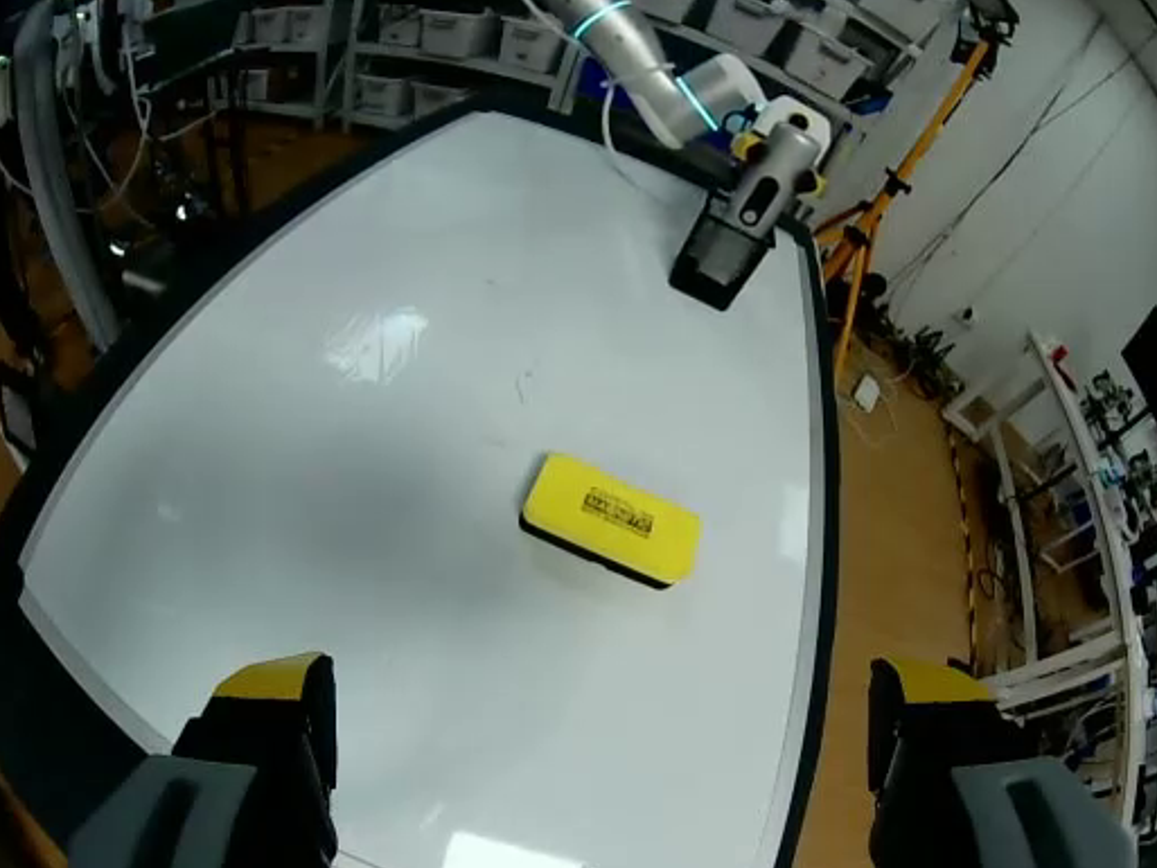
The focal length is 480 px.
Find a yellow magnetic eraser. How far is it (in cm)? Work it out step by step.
Position in the image: (583, 510)
Edges: (532, 486), (694, 561)
Apparent size = √((694 − 532)² + (561 − 486)²) = 179 px
Physical size ≈ 11.1 cm
Distance = focal length × physical size / apparent size = 480 × 11.1 / 179 = 29.8 cm
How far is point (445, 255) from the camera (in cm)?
40.4
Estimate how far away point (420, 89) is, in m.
1.613
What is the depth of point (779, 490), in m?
0.378
